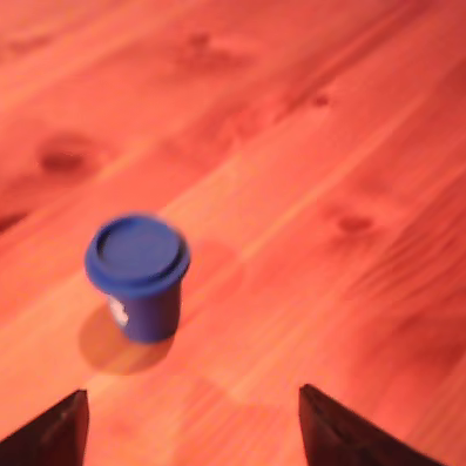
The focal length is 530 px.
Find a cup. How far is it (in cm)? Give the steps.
Location: (136, 255)
Endpoints: (124, 331), (145, 215)
Size in pixels = sqrt((145 - 124)**2 + (331 - 215)**2) = 118 px
Physical size ~ 4.3 cm
Distance = focal length * physical size / size in pixels = 530 * 4.3 / 118 = 19.3 cm
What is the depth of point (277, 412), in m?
0.18
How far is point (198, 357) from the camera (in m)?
0.20
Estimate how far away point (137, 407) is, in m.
0.18
